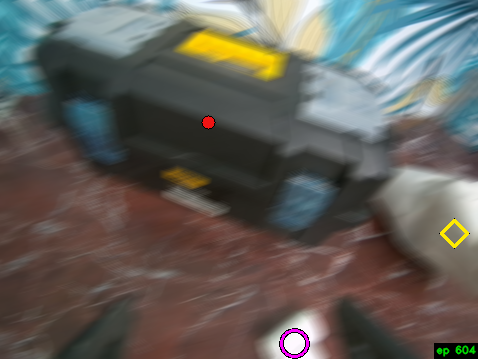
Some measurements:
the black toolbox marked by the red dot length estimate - 0.38 m
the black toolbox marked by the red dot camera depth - 0.21 m
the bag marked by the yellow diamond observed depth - 0.26 m
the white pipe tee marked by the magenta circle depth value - 0.22 m
